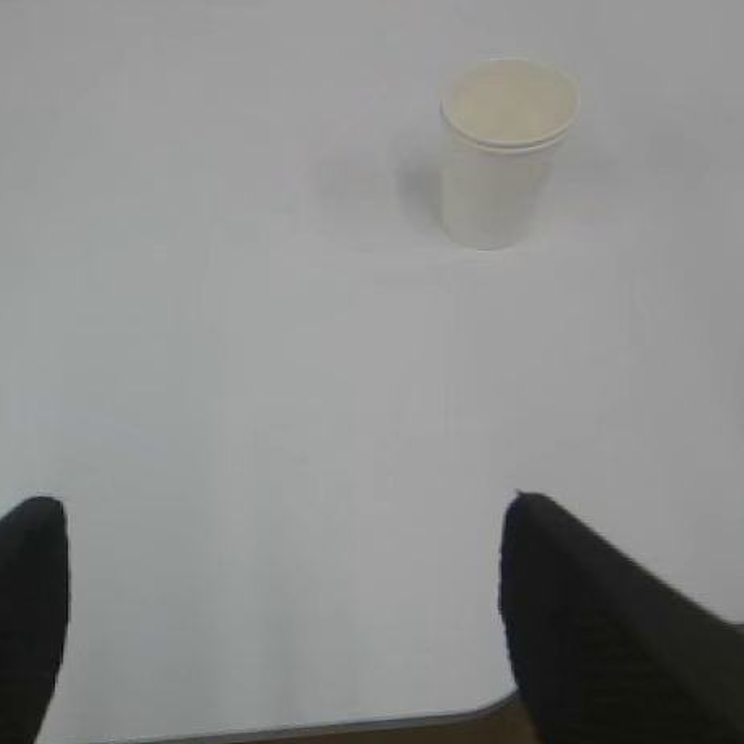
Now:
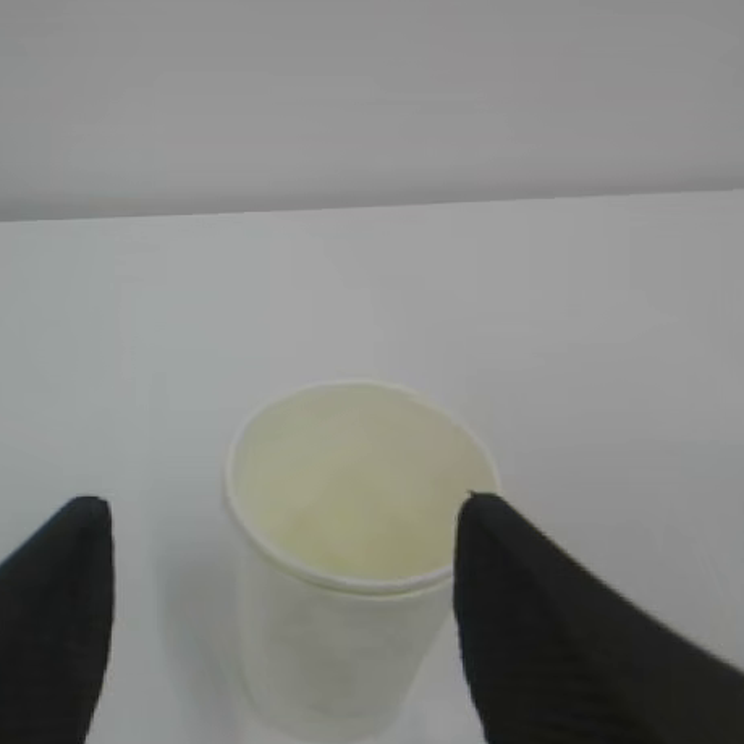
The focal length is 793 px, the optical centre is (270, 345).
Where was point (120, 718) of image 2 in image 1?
[387, 231]
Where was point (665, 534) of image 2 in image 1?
[712, 166]
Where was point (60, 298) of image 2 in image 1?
[336, 26]
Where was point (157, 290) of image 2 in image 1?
[399, 19]
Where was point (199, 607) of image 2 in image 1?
[425, 192]
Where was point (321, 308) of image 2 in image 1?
[513, 28]
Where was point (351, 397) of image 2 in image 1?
[516, 71]
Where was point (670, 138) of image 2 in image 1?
out of view
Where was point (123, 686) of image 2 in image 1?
[388, 220]
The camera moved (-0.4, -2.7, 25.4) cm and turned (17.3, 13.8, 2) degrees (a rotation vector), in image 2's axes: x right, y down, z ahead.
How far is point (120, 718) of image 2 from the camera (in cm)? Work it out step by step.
Same point in image 1: (387, 231)
Lens distortion: small
With the camera's turn undone = (387, 231) rotated by (-17.3, -13.8, -2) degrees = (194, 473)
Shift in y = 473 - 718 = -245 px
Pixels from centre = 473 - 345 = 128 px
Depth = (focal length * move down - pixels from centre * move ahead) / shift = (793 * (-2.7) - 128 * 25.4) / (-245) = (-2141.1 - 3251.2) / (-245) = -5392.3 / (-245) = 22.0 cm
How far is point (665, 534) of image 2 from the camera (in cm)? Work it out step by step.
Same point in image 1: (712, 166)
Lens distortion: small
With the camera's turn undone = (712, 166) rotated by (-17.3, -13.8, -2) degrees = (478, 404)
Shift in x = 478 - 665 = -187 px
Pixels from centre = 478 - 270 = 208 px
Depth = (focal length * move right - pixels from centre * move ahead) / shift = (793 * (-0.4) - 208 * 25.4) / (-187) = (-317.2 - 5283.2) / (-187) = -5600.4 / (-187) = 29.9 cm
